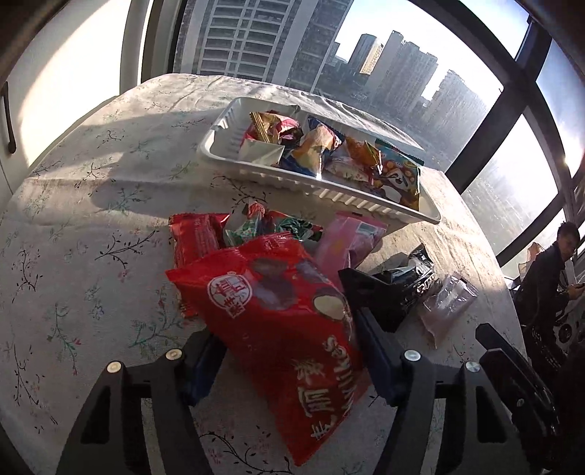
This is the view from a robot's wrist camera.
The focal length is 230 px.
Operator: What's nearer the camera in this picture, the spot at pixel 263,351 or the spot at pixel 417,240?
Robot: The spot at pixel 263,351.
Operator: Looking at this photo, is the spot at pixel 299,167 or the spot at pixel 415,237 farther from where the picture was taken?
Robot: The spot at pixel 415,237.
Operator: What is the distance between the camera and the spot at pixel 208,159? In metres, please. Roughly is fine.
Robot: 0.15m.
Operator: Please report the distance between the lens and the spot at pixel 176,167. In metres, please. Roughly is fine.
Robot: 0.17m.
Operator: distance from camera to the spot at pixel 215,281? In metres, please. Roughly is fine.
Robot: 0.08m.
